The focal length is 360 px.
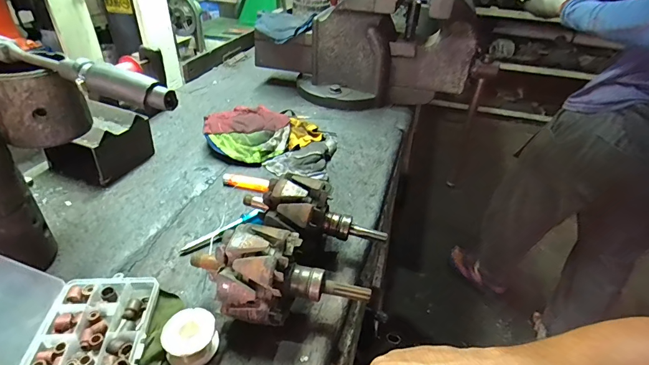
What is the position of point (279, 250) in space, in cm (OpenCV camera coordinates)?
(-4.8, 7.3, 39.0)

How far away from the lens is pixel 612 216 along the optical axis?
0.97 meters

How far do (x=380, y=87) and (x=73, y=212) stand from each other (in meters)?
0.67

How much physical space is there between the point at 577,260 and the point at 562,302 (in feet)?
0.61

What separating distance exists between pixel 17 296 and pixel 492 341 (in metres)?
1.48

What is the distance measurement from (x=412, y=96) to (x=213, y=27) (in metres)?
1.14

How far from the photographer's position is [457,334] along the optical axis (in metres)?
1.41

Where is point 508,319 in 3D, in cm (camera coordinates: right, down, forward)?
(73.2, 54.6, 144.5)

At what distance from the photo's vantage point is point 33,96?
1.220 feet

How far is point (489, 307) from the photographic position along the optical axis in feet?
4.92

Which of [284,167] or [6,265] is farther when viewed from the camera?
[284,167]

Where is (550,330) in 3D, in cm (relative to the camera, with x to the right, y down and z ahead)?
(77.7, 50.8, 124.8)

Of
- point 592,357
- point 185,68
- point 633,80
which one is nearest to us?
point 592,357

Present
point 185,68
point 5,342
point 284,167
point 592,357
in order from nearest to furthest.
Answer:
point 592,357
point 5,342
point 284,167
point 185,68

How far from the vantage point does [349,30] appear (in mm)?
810

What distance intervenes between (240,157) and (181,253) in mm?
227

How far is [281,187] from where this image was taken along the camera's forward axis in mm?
461

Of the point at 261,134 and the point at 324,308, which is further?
the point at 261,134

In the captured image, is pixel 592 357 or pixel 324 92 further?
pixel 324 92

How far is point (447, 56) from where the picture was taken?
0.82 meters

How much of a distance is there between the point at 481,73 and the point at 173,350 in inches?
33.72

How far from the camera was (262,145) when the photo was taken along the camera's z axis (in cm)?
68.4

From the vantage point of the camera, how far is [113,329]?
0.39 metres
